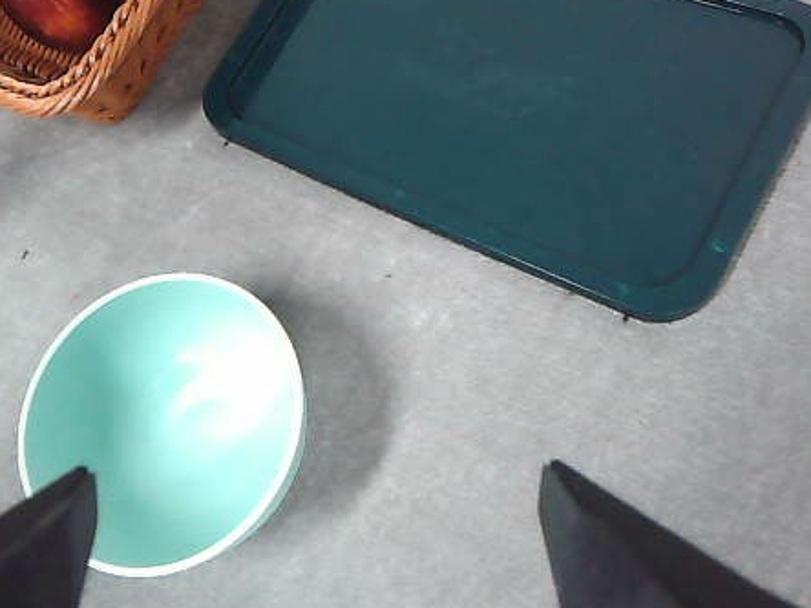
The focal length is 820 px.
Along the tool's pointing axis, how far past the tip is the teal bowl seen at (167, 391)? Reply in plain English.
In the gripper's forward direction, the gap from the tips to the teal bowl seen at (167, 391) measures 9.2 in.
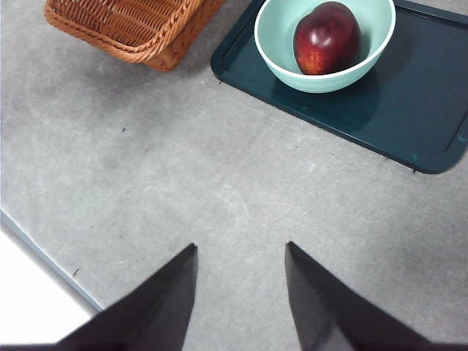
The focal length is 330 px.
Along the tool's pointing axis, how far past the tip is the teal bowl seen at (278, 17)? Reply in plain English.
In the gripper's forward direction, the gap from the tips to the teal bowl seen at (278, 17) measures 10.1 in.
